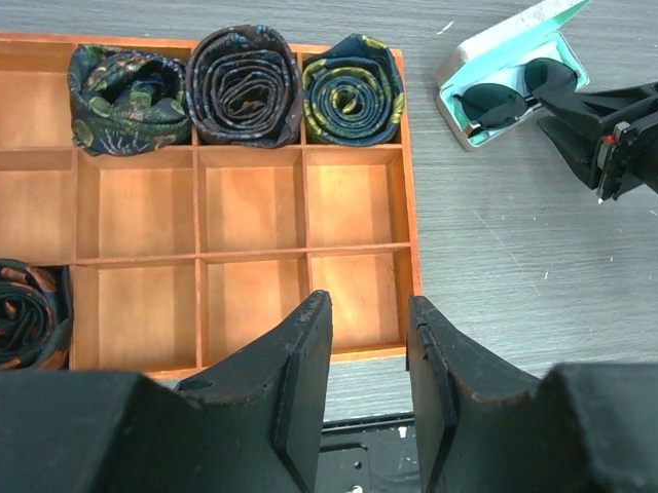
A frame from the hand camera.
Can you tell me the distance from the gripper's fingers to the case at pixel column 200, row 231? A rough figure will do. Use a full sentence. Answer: The case at pixel column 200, row 231 sits 0.24 meters from the gripper's fingertips.
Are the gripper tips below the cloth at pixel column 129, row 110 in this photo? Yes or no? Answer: Yes.
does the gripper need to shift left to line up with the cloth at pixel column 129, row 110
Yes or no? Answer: yes
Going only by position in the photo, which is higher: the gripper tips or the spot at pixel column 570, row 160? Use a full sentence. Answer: In the photo, the spot at pixel column 570, row 160 appears higher than the gripper tips.
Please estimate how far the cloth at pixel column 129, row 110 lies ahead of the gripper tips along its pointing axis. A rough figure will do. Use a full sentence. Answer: Looking down the gripper's axis, the fingertips are behind the cloth at pixel column 129, row 110 by 0.18 meters.
